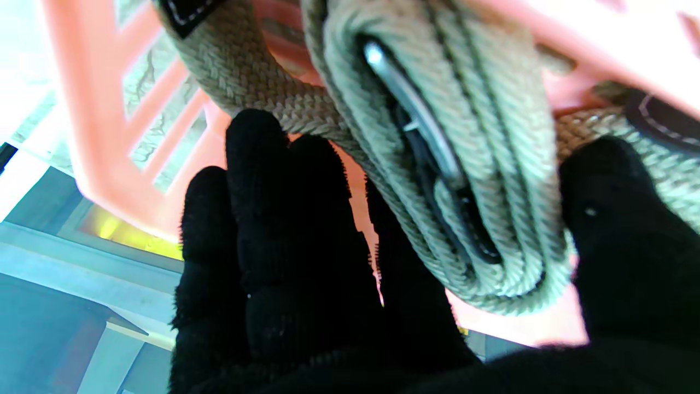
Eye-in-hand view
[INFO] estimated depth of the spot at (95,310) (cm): 43
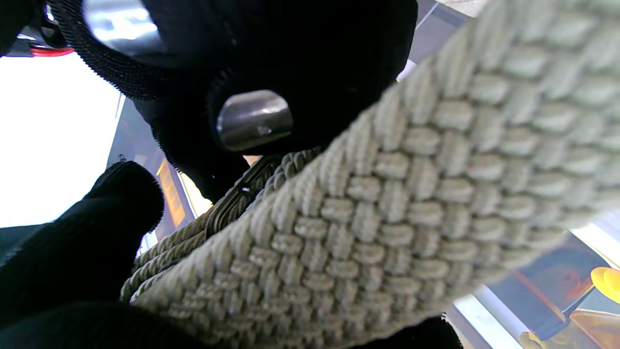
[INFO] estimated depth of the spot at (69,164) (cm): 115
